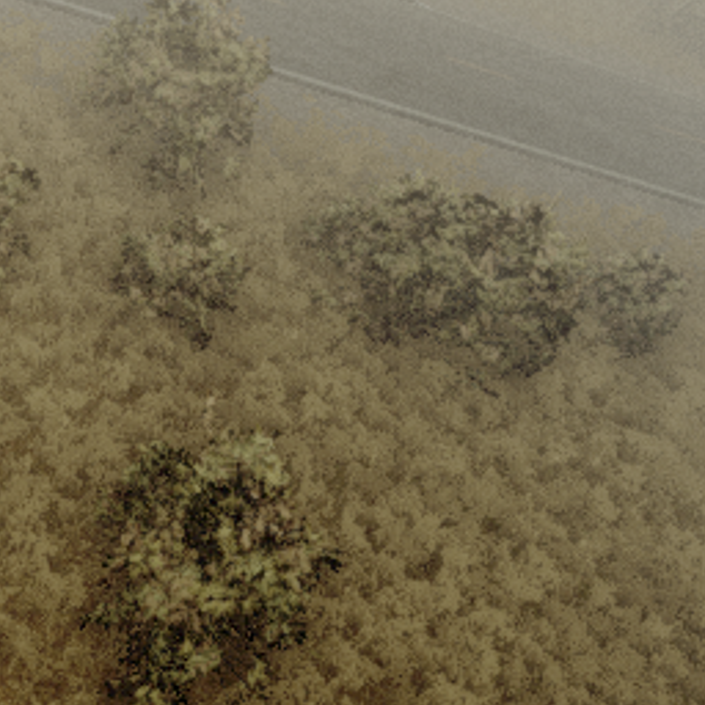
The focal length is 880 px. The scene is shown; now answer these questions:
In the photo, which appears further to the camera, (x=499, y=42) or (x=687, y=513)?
(x=499, y=42)

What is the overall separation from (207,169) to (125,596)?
975 cm

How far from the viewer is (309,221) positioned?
54.6ft

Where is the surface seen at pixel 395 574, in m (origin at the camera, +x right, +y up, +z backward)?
(0.45, -2.88, -13.27)

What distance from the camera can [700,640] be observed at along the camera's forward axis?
15608mm

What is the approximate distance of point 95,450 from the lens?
40.5ft

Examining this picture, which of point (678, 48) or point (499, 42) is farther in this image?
point (678, 48)

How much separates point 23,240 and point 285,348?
4639 mm

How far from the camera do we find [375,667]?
12.2 meters

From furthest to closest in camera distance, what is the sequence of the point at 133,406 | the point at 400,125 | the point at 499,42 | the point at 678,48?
the point at 678,48 → the point at 499,42 → the point at 400,125 → the point at 133,406

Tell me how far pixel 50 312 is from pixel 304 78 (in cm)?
1077

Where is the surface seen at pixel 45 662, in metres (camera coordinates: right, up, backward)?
(-3.35, -3.23, -9.90)

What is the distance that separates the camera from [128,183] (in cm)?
1601

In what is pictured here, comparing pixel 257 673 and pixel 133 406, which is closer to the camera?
pixel 257 673

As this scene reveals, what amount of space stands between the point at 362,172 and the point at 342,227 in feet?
13.3

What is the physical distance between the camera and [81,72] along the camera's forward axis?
618 inches

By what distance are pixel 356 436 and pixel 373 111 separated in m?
10.4

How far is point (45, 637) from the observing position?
34.8 feet

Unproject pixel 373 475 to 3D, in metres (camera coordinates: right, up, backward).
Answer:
(0.18, -1.62, -13.47)

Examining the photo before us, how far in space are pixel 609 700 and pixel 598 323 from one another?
7.99 metres

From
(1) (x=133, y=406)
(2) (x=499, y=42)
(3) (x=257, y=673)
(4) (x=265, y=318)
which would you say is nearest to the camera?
(3) (x=257, y=673)

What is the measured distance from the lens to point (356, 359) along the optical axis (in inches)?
621

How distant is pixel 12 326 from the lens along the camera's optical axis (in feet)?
42.6
